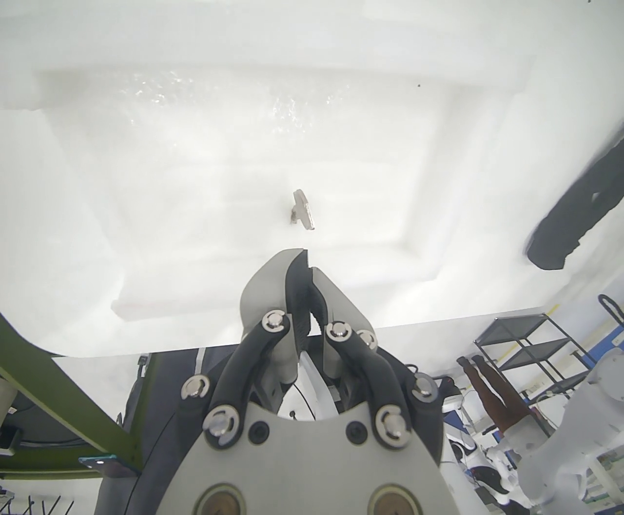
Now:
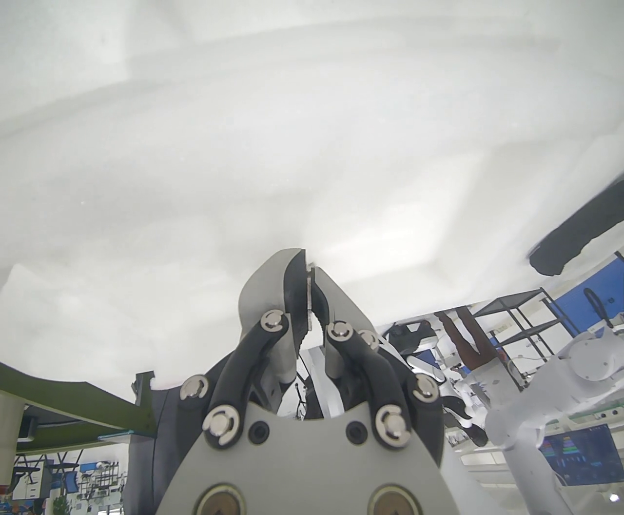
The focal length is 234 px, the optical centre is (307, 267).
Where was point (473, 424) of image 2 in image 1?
[511, 500]
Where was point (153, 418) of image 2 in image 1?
[140, 451]
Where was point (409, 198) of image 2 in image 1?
[374, 146]
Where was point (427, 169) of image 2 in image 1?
[383, 115]
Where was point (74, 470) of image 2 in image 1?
out of view
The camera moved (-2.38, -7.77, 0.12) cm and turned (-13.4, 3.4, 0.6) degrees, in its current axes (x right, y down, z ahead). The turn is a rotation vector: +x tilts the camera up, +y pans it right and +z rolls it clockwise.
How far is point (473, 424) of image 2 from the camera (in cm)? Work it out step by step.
Same point in image 1: (511, 500)
Lens distortion: too large to triangulate
Estimated depth ≈ 249.3 cm
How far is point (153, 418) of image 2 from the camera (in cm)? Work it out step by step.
Same point in image 1: (140, 451)
Lens distortion: too large to triangulate
Estimated depth ≈ 59.3 cm
